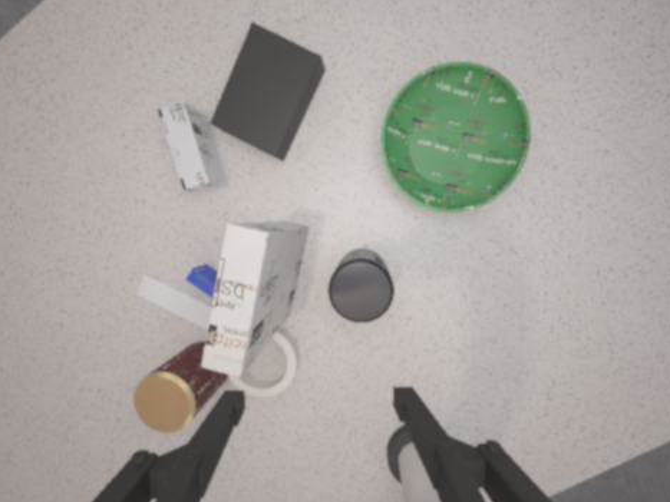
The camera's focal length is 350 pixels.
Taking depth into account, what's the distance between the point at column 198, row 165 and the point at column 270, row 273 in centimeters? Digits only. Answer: 18.7
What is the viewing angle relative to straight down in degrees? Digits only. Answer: 7
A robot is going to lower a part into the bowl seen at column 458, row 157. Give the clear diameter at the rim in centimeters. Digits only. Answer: 15.5
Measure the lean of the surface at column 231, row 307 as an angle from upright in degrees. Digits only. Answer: 90
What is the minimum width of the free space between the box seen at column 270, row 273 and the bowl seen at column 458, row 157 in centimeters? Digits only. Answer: 11.6
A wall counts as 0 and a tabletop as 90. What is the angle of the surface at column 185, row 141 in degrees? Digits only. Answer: 89
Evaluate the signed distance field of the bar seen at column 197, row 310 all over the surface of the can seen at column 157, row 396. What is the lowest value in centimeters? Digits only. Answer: 1.5
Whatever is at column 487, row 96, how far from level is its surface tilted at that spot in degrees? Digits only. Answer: 41
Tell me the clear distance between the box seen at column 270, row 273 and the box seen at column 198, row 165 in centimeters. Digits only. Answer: 8.8
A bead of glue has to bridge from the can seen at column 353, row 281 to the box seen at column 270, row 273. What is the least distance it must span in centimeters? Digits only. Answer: 4.9
